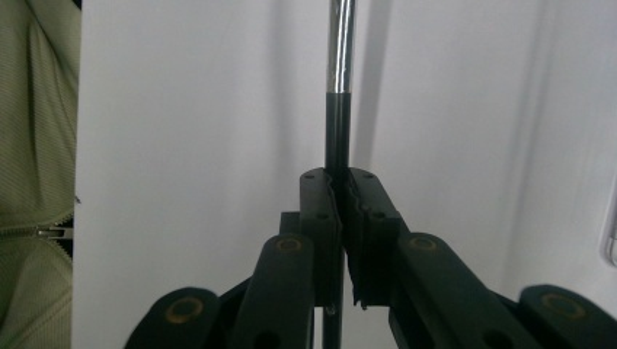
Tell me the distance between the camera and the spot at pixel 227,108. Measure in cm. Tell me briefly. 14.1 centimetres or so.
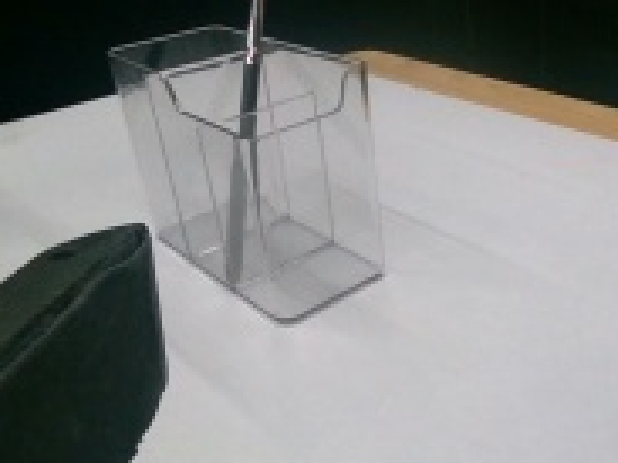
Tell me the distance between the camera and the spot at pixel 136,207. Measure in cm. Tell me briefly. 45.0 centimetres or so.
